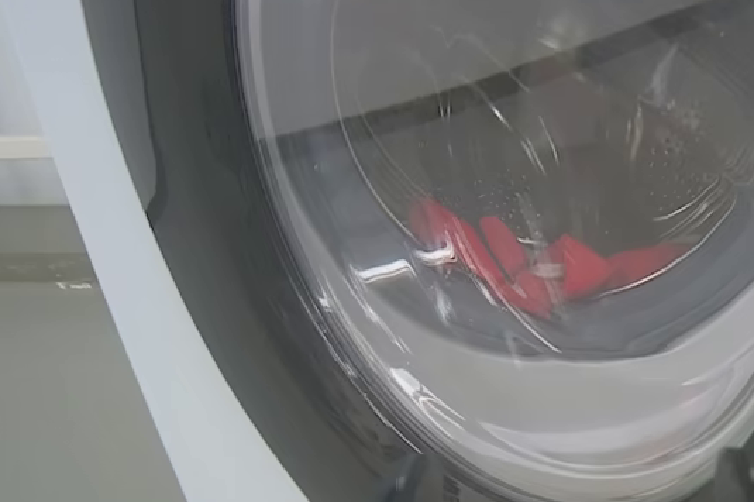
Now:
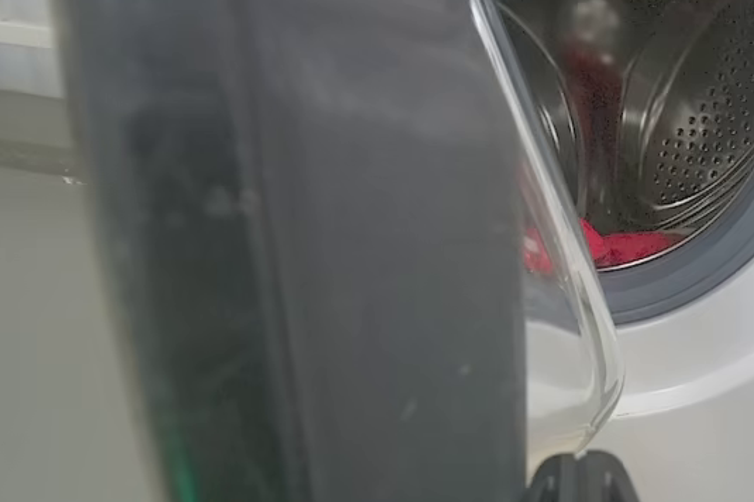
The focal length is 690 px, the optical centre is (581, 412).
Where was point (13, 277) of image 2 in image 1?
[16, 391]
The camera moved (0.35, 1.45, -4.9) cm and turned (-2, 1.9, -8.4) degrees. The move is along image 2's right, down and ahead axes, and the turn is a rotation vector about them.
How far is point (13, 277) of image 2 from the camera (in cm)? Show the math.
Match in image 1: (16, 391)
Lens distortion: too large to triangulate
Depth: about 105.3 cm
